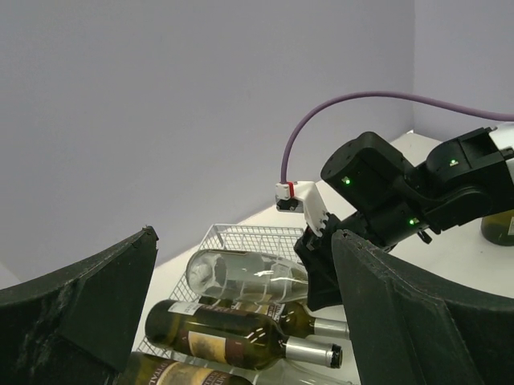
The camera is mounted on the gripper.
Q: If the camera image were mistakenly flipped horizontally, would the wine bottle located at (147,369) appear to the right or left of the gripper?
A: right
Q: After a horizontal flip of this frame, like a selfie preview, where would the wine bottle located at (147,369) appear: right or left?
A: right
